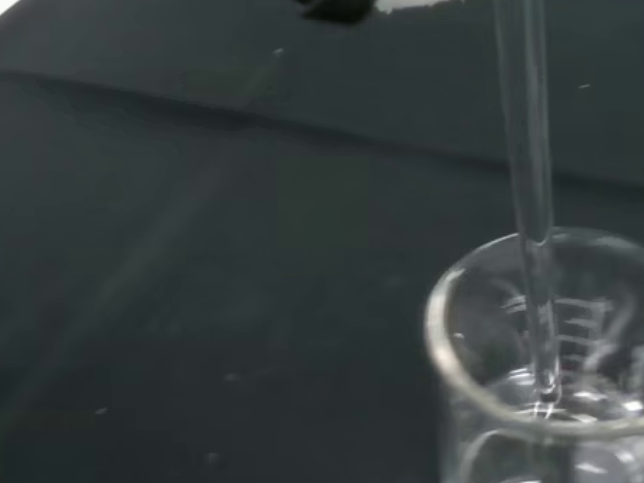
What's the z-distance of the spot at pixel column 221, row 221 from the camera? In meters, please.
0.419 meters
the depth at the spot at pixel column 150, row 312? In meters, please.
0.381 meters
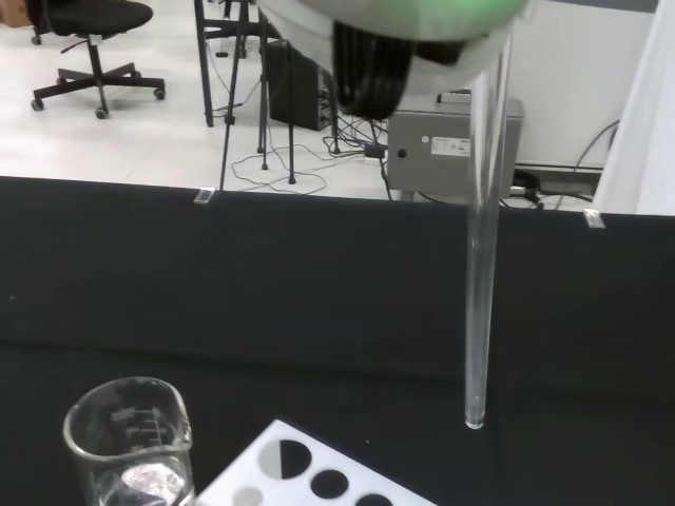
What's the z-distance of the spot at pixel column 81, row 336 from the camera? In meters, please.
0.600 meters
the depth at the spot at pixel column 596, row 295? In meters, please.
0.674 meters
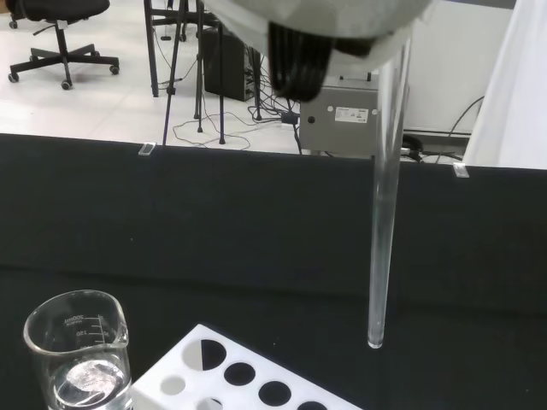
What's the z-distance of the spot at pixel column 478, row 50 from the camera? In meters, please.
2.330 meters
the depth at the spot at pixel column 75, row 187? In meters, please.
0.738 meters
